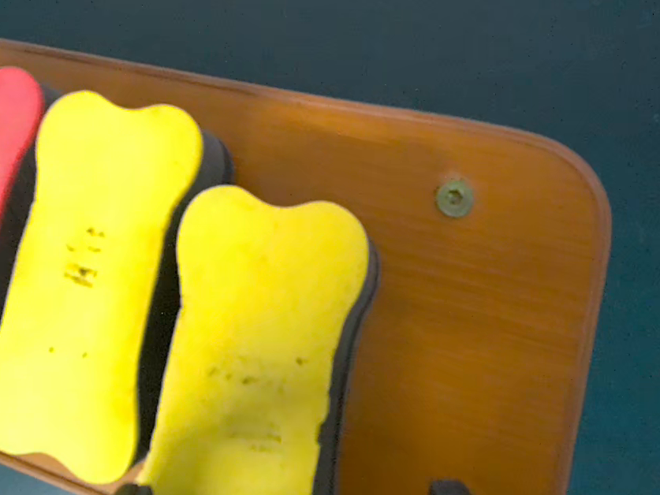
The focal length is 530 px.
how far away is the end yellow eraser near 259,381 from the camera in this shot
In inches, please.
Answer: About 3.8 inches.
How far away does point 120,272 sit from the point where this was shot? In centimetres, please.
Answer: 10.3 centimetres, roughly.
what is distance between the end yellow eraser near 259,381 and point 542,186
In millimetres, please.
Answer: The distance is about 70 millimetres.
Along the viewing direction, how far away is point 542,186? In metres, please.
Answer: Maybe 0.116 metres.
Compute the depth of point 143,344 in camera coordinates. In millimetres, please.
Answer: It's roughly 103 millimetres from the lens.
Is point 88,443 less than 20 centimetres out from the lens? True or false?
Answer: true
